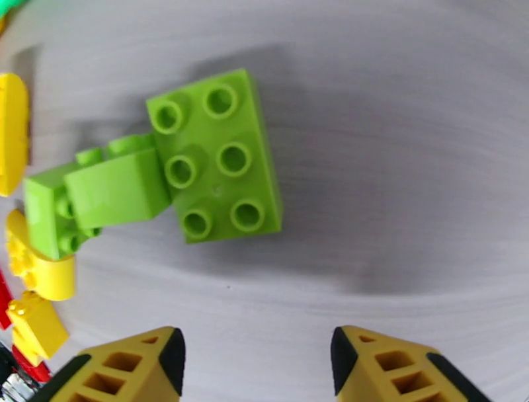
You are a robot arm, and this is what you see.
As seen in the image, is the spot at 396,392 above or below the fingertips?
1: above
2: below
2

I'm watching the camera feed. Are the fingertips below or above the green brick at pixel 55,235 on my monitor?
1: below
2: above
1

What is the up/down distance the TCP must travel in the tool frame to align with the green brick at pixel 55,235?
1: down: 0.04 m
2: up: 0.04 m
2

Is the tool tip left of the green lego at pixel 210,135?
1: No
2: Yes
1

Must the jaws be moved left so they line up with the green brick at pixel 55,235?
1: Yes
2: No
1

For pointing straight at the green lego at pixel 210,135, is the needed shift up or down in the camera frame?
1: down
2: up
2

